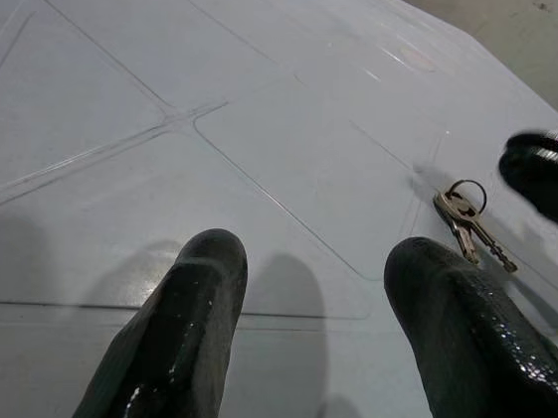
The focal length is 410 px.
Prompt: How far does the surface at [218, 121] sit from the surface at [102, 366]? Reply in plain English.
Response: They're about 5.4 in apart.

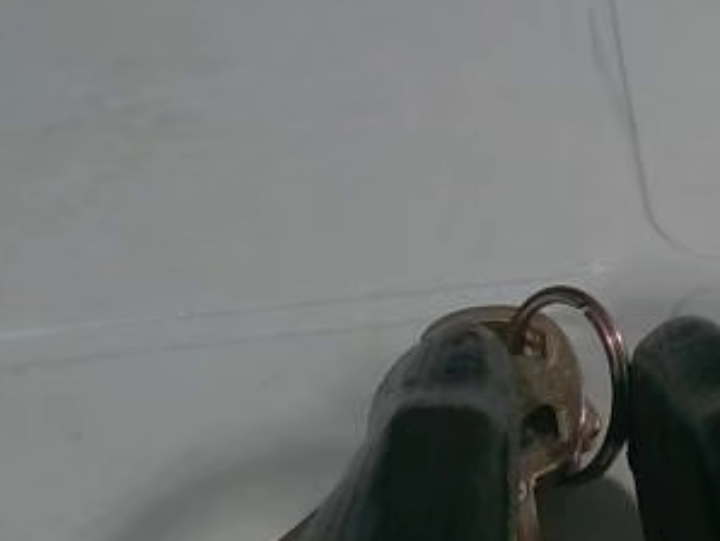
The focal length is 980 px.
Prompt: How far does the surface at [588, 380] sit from the surface at [250, 56]? Reply in plain English.
Response: They're about 3.1 in apart.

